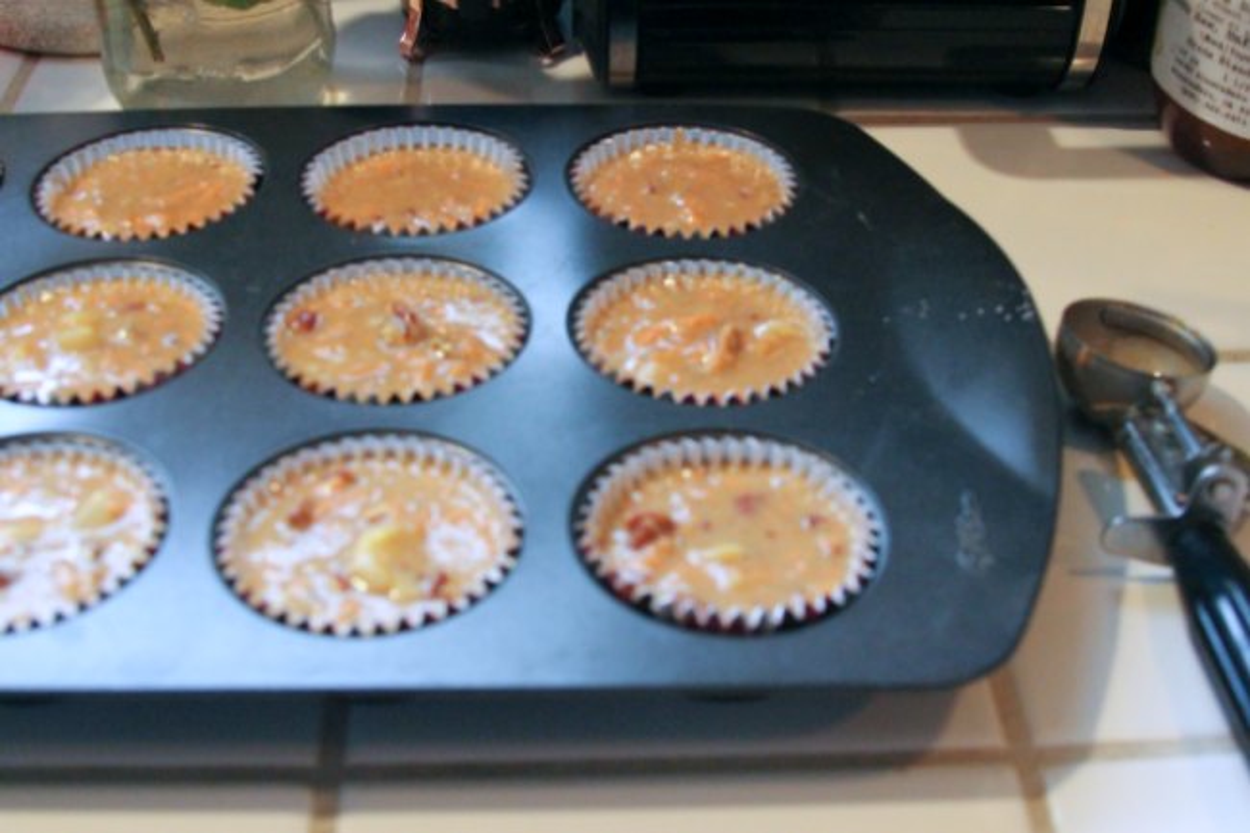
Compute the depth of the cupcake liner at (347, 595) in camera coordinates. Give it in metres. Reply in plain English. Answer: Along the camera's viewing axis, the cupcake liner at (347, 595) is 0.459 metres out.
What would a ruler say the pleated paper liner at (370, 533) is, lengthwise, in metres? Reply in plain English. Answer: The estimate for the length of the pleated paper liner at (370, 533) is 0.072 metres.
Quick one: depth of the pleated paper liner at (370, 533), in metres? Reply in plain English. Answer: The pleated paper liner at (370, 533) is at a depth of 0.479 metres.
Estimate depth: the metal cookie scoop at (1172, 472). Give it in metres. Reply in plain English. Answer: The range from the camera to the metal cookie scoop at (1172, 472) is 0.490 metres.
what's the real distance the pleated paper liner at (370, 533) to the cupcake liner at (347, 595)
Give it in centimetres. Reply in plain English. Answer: From the pleated paper liner at (370, 533) to the cupcake liner at (347, 595) it is 2.4 centimetres.
